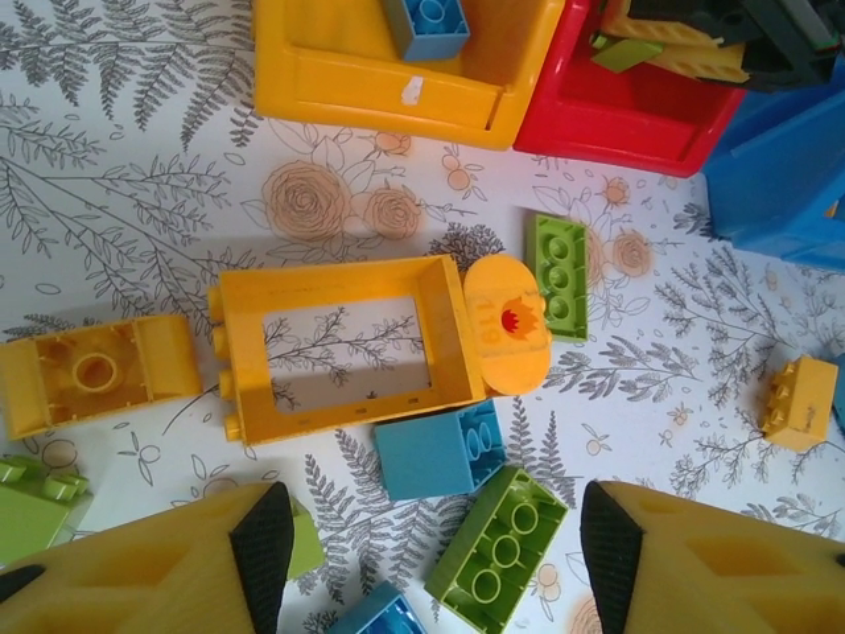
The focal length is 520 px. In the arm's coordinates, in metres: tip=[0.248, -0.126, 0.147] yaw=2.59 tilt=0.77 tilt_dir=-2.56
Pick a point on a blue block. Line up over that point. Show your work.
Blue block: pixel (439, 449)
Where the gripper would land: (311, 469)
Gap right in the picture ≈ 0.045 m
Gap up in the picture ≈ 0.008 m
Picture right, in the arm's axes = (cos(yaw), sin(yaw)) = (cos(2.59), sin(2.59)) = (-0.852, 0.524)
Picture up, in the arm's axes = (-sin(yaw), cos(yaw)) = (-0.524, -0.852)
Move = gap right × picture right + gap up × picture up = 0.045 × (-0.852, 0.524) + 0.008 × (-0.524, -0.852) = (-0.043, 0.017) m
Target = tip + move = (0.248, -0.126) + (-0.043, 0.017) = (0.205, -0.109) m
Distance to move = √((-0.043)² + 0.017²) = 0.046 m
Already lined up (within 0.02 m)? 0.046 ≥ 0.02, so no
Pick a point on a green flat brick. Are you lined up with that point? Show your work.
Green flat brick: pixel (559, 275)
Where the gripper would land: (311, 469)
Gap right in the picture ≈ 0.122 m
Gap up in the picture ≈ 0.095 m
Picture right, in the arm's axes = (cos(yaw), sin(yaw)) = (cos(2.59), sin(2.59)) = (-0.852, 0.524)
Picture up, in the arm's axes = (-sin(yaw), cos(yaw)) = (-0.524, -0.852)
Move = gap right × picture right + gap up × picture up = 0.122 × (-0.852, 0.524) + 0.095 × (-0.524, -0.852) = (-0.154, -0.017) m
Target = tip + move = (0.248, -0.126) + (-0.154, -0.017) = (0.094, -0.143) m
Distance to move = √((-0.154)² + (-0.017)²) = 0.155 m
Lined up (within 0.02 m)? 0.155 ≥ 0.02, so no
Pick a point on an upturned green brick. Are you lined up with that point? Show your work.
Upturned green brick: pixel (497, 550)
Where the gripper would land: (311, 469)
Gap right in the picture ≈ 0.078 m
Gap up in the picture ≈ -0.035 m
Picture right, in the arm's axes = (cos(yaw), sin(yaw)) = (cos(2.59), sin(2.59)) = (-0.852, 0.524)
Picture up, in the arm's axes = (-sin(yaw), cos(yaw)) = (-0.524, -0.852)
Move = gap right × picture right + gap up × picture up = 0.078 × (-0.852, 0.524) + (-0.035) × (-0.524, -0.852) = (-0.048, 0.071) m
Target = tip + move = (0.248, -0.126) + (-0.048, 0.071) = (0.200, -0.055) m
Distance to move = √((-0.048)² + 0.071²) = 0.086 m
Lined up (within 0.02 m)? 0.086 ≥ 0.02, so no
